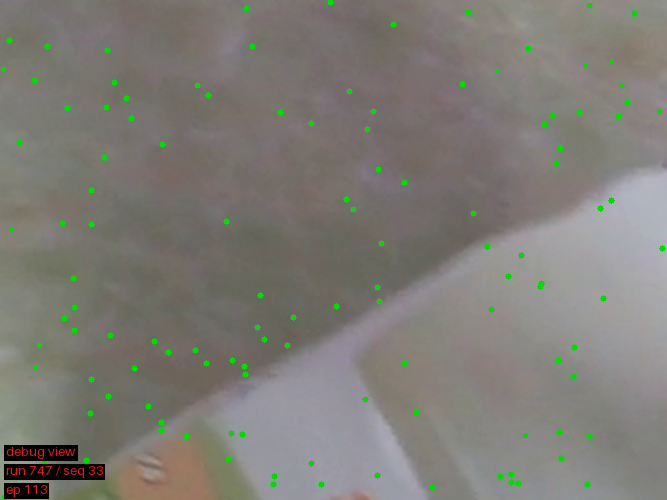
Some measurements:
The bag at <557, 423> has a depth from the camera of 33.8 cm.
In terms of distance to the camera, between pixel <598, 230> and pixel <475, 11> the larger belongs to pixel <475, 11>.
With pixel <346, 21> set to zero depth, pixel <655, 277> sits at -29.1 cm.
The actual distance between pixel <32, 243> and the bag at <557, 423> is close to 24.6 cm.
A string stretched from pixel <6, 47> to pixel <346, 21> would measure 19.1 cm.
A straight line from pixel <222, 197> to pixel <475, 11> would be 21.9 cm long.
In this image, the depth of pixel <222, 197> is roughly 50.2 cm.
